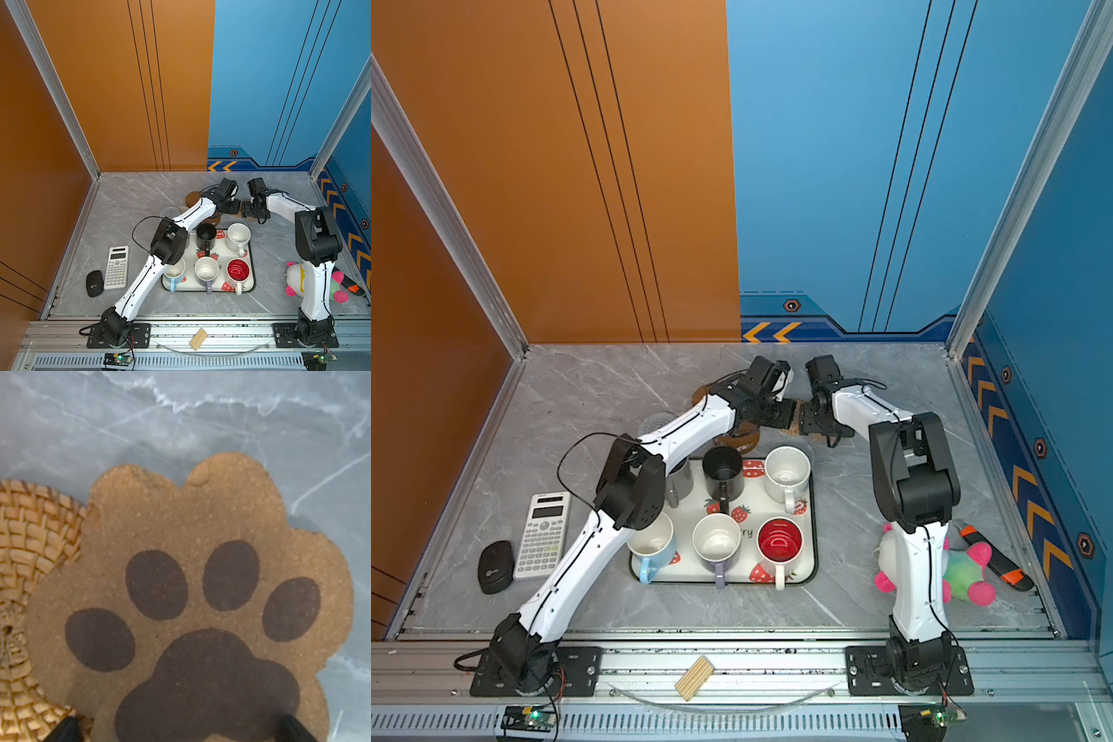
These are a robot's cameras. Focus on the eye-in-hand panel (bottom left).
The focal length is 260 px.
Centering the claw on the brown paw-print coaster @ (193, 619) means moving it 0.5 centimeters to the right and 3.5 centimeters up.
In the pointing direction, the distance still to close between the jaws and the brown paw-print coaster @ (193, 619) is 1.5 centimeters.
